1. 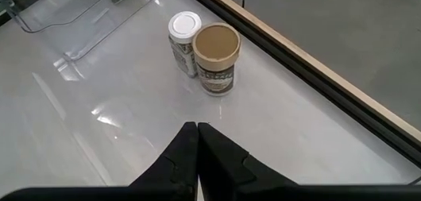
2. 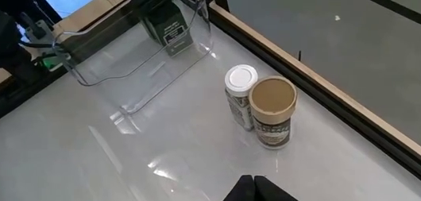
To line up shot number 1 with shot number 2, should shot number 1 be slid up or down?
down
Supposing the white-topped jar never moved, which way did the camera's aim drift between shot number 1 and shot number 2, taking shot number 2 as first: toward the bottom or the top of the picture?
the bottom
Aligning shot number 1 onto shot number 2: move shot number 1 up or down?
down
